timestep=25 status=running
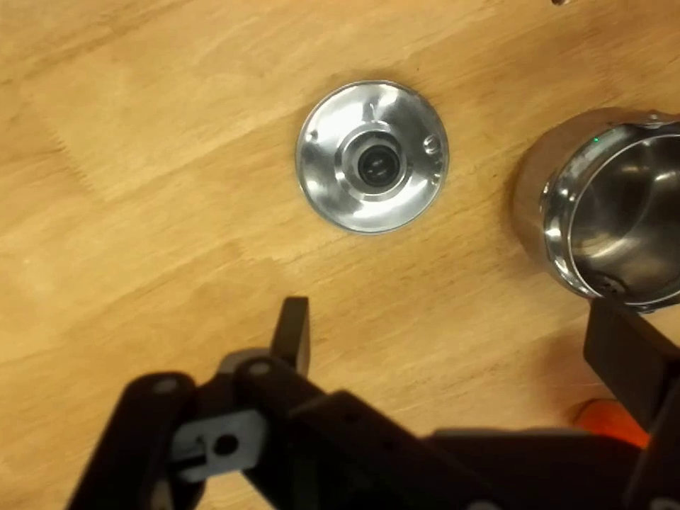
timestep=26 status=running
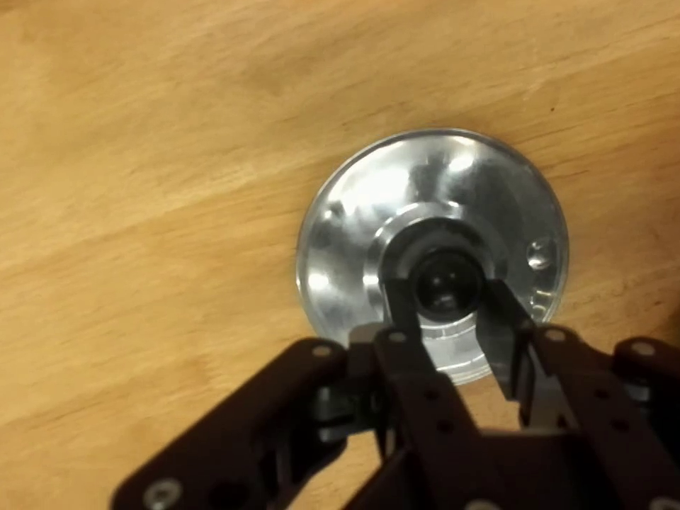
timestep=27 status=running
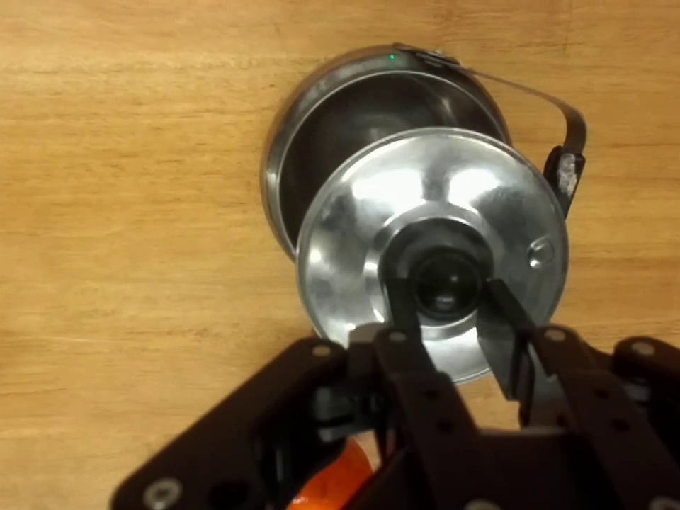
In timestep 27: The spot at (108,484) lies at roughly 0.36 meters from the camera.
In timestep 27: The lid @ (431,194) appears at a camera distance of 0.17 meters.
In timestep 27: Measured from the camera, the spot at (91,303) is 0.31 meters away.
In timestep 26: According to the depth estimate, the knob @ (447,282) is 0.17 meters from the camera.
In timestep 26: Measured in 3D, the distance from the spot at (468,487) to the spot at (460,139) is 0.12 meters.
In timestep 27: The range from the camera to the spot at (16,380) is 0.32 meters.
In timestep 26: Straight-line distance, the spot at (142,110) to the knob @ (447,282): 0.12 meters.
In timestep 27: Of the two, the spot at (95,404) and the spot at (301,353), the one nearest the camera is the spot at (301,353).
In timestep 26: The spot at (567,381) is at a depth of 0.10 meters.
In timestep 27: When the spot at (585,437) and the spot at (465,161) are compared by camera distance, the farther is the spot at (465,161).
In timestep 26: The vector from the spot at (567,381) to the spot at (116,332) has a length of 0.17 meters.
